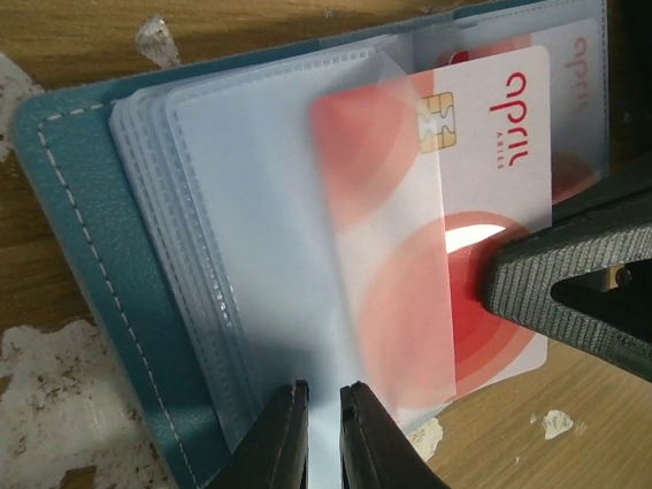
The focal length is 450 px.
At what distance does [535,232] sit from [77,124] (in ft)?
0.321

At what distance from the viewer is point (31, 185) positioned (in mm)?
66

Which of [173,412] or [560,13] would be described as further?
[560,13]

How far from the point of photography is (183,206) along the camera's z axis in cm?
7.2

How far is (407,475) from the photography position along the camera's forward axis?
0.058 m

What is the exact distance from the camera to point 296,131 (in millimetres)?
80

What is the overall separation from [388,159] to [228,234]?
36 mm

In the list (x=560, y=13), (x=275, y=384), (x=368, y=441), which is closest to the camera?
(x=368, y=441)

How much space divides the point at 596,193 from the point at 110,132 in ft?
0.366

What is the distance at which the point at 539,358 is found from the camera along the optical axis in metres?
0.126

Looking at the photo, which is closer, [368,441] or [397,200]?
[368,441]

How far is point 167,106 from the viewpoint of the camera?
67 millimetres

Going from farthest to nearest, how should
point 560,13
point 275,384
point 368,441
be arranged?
point 560,13, point 275,384, point 368,441

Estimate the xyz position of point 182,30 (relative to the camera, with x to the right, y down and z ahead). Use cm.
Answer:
(-2.5, -3.8, 7.9)

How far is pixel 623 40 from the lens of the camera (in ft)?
0.605

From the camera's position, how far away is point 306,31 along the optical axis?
94mm

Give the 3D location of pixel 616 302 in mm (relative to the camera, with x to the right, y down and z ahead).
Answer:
(83, 16, 128)

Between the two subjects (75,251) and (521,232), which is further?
(521,232)

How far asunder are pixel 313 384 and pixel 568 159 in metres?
0.097

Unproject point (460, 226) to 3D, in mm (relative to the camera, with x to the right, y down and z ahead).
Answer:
(31, -4, 104)

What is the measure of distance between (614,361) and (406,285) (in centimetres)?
5.8

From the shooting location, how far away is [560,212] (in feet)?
0.368

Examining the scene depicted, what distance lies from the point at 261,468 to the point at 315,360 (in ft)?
0.110
